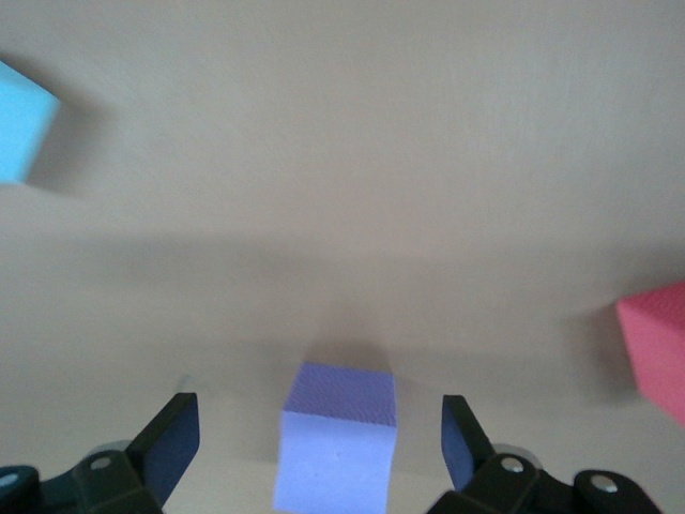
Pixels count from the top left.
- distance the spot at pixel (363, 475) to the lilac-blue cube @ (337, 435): 2.4 centimeters
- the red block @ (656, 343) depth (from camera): 21.0 centimeters
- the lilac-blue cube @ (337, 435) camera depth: 20.1 centimeters
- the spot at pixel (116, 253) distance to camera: 26.0 centimeters
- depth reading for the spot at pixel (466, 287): 24.3 centimeters
